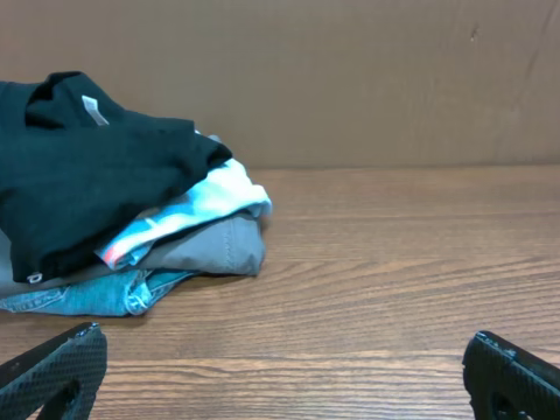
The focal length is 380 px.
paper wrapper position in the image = Not in the image
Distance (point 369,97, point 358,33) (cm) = 9.2
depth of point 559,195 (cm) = 53.0
